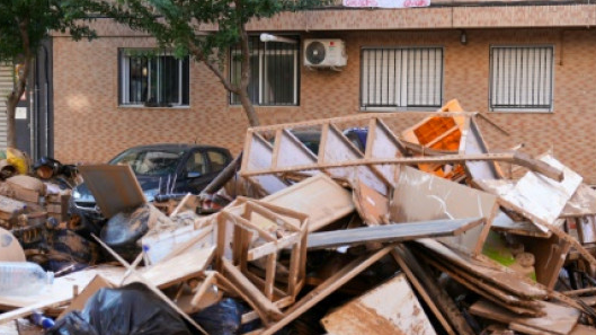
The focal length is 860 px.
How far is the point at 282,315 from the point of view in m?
5.48

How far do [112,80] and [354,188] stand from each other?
14008 mm

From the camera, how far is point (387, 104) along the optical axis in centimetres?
1788

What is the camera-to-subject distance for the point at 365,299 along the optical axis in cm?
542

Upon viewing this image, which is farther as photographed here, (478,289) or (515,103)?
(515,103)

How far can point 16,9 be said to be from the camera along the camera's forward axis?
692 inches

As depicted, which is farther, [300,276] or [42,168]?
[42,168]

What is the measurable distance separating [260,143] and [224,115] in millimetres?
10682

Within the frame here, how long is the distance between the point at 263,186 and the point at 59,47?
13833mm

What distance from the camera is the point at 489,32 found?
1684cm

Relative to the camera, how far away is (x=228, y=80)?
16.6 metres

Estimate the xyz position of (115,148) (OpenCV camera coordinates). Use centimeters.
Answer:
(-411, -43, 2008)

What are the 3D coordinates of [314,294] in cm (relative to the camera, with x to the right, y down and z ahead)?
(11, 84, 564)

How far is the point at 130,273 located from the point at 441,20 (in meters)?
11.8

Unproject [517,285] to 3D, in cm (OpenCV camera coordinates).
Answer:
(147, 79, 563)

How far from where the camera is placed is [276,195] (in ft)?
23.2

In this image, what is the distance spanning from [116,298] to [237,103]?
1441cm

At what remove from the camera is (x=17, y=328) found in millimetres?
5421

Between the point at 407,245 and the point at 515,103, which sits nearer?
the point at 407,245

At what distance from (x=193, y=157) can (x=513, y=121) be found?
683cm

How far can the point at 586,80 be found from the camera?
16.1 metres
